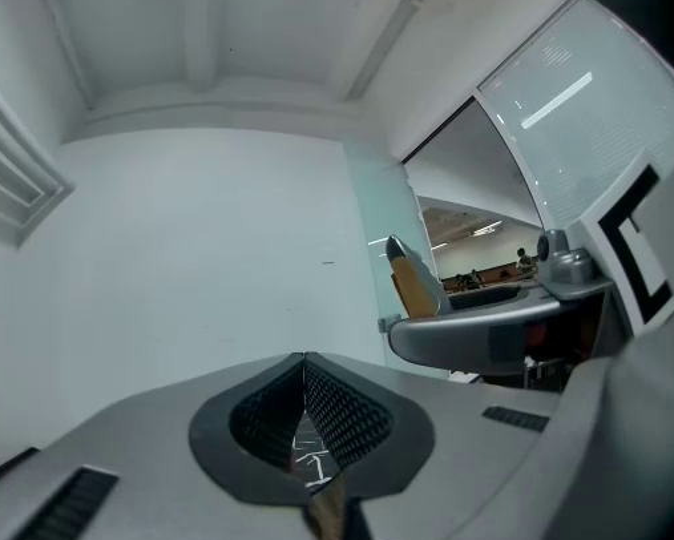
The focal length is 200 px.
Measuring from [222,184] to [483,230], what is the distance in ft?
23.316

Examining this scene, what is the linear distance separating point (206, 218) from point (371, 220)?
3.900 feet

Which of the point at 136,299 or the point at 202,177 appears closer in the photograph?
the point at 136,299

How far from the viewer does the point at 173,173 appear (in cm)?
95.7

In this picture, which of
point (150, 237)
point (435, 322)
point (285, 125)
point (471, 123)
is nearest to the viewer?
point (435, 322)

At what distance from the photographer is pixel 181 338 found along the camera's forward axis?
85.4 cm

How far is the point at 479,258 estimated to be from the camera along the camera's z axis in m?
5.990

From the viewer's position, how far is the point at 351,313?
132.7cm

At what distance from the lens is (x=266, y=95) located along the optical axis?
5.123 ft

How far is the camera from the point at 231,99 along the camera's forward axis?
1.389 m

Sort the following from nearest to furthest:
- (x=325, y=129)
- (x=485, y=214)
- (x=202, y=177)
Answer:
(x=202, y=177) < (x=325, y=129) < (x=485, y=214)

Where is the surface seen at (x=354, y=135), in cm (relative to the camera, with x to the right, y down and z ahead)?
(23.5, -150.6, 199.6)

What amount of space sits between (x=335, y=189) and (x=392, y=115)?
140.1 cm

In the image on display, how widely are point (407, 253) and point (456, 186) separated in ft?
10.714

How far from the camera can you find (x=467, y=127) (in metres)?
2.216

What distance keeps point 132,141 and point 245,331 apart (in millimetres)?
1607

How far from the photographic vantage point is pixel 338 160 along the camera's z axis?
1.564 m

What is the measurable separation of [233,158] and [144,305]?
3.644 ft

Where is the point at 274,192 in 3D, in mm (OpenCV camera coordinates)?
(-415, -531, 1254)

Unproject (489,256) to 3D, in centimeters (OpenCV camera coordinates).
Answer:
(488.0, -38.3, 577.0)

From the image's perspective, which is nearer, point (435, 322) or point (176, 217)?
point (435, 322)

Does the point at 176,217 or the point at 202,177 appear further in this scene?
the point at 202,177

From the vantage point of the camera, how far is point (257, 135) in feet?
4.206
